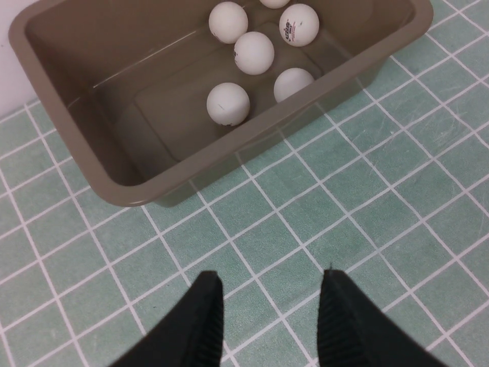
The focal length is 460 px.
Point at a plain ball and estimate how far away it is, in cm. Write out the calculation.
Location: (252, 47)
Endpoints: (234, 53), (274, 53)
Size in pixels = 274 − 234 = 40 px
True size ≈ 3.9 cm
Distance = focal length × true size / size in pixels = 460 × 3.9 / 40 = 44.9 cm
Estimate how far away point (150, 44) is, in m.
0.481
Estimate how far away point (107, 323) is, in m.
0.369
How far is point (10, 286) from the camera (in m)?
0.388
